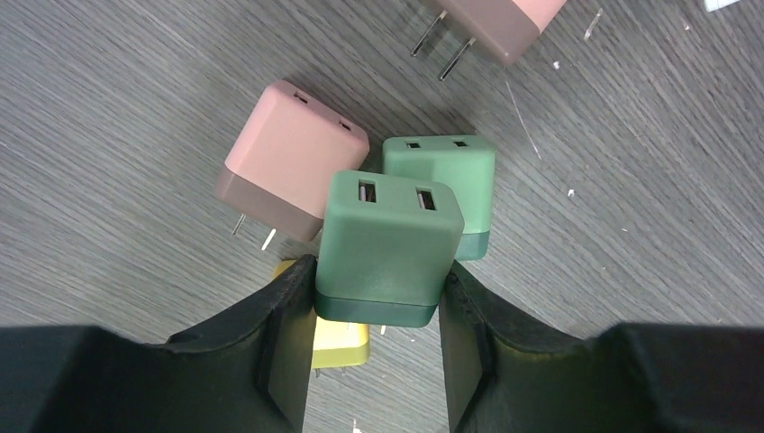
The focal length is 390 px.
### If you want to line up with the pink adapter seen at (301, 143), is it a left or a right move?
From what I can see, left.

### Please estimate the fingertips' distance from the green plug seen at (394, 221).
4.7 cm in a straight line.

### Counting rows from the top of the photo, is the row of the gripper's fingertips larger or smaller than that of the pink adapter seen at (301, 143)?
The row number is larger for the gripper's fingertips.

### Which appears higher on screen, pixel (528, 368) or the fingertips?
The fingertips are higher in the image.

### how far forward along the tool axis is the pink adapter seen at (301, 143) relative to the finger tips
2.0 cm in the pointing direction.

